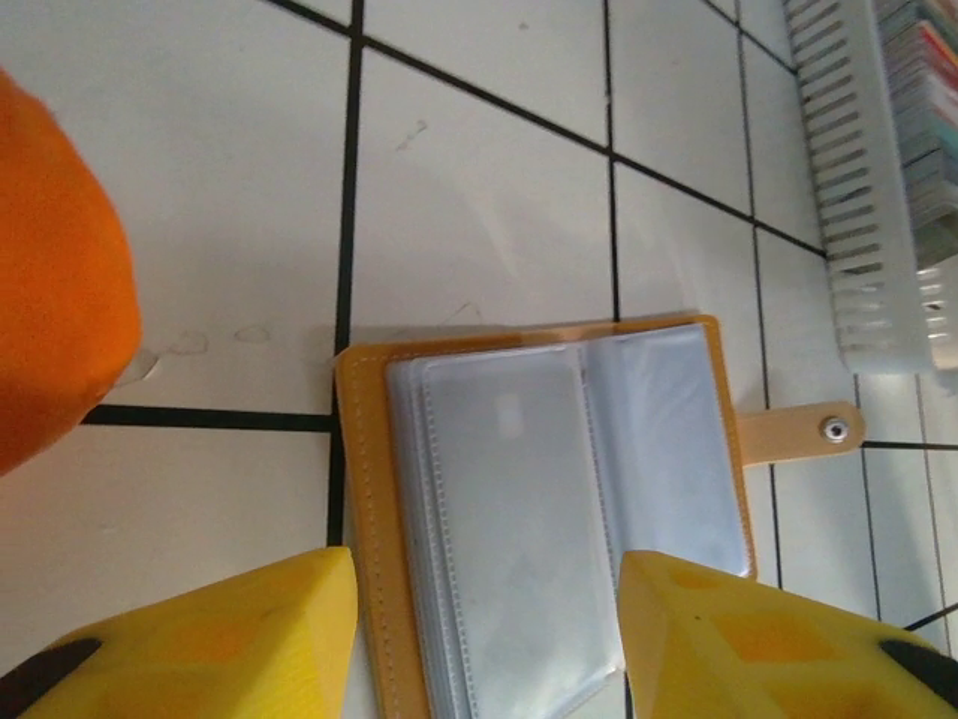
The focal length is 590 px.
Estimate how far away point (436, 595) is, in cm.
13.3
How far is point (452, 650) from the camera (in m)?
0.133
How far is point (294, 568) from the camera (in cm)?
8.3
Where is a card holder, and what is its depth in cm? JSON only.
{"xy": [554, 457], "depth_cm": 16.4}
